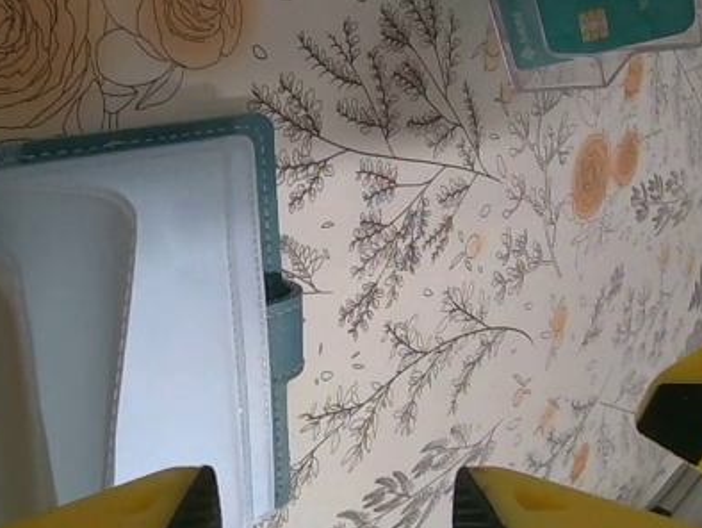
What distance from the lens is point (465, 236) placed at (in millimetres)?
244

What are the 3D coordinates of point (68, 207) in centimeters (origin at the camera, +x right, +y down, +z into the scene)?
(-4.9, -1.0, 11.9)

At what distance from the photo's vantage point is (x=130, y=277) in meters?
0.132

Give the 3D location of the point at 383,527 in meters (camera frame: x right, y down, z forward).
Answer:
(0.011, 0.091, 0.245)

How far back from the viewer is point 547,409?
0.333m

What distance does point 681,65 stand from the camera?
0.371 meters

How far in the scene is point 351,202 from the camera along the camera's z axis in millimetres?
194

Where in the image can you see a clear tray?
(517,56)

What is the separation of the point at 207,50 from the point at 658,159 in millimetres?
301

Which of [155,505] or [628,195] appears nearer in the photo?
[155,505]

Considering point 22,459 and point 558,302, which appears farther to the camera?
point 558,302

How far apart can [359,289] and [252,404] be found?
54mm

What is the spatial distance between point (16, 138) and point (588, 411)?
1.087 ft

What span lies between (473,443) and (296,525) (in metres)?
0.099

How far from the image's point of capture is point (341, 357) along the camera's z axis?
20.6 cm

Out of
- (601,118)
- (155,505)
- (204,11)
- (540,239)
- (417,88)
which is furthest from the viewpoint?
(601,118)

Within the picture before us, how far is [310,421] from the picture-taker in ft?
0.662

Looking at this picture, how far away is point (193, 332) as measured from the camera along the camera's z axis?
14.8cm
